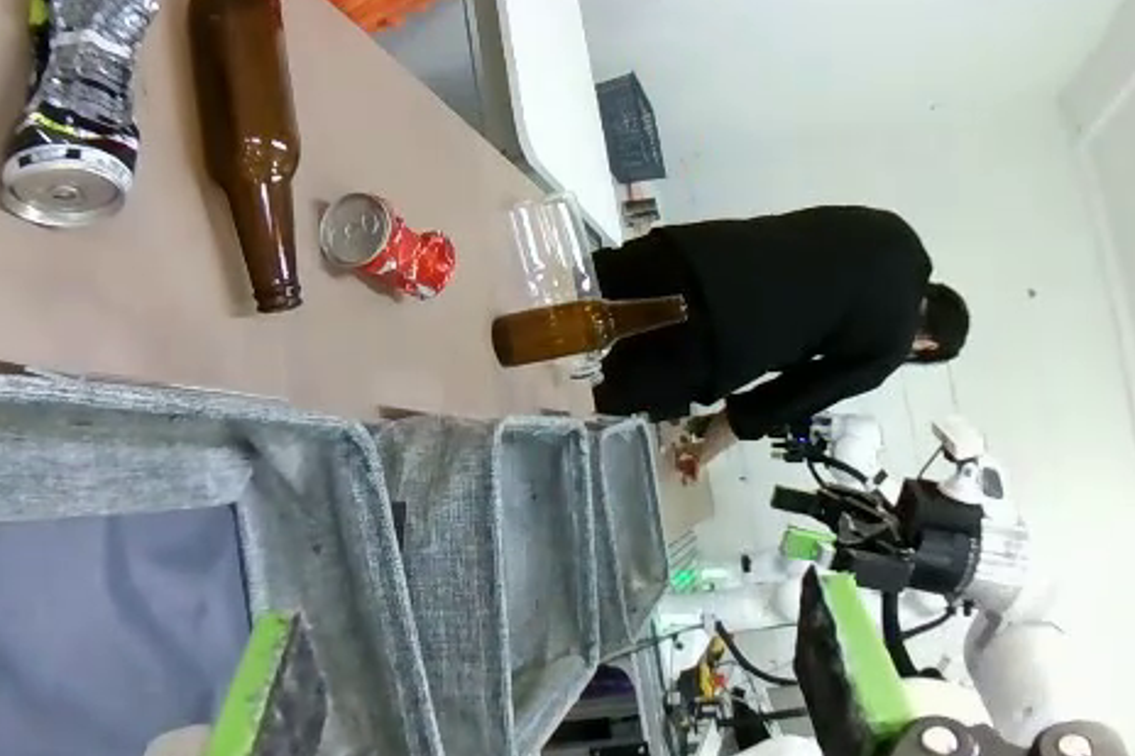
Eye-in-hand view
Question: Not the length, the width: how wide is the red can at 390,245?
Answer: 55mm

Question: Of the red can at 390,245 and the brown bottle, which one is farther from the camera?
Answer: the red can

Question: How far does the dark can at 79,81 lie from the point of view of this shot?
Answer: 316mm

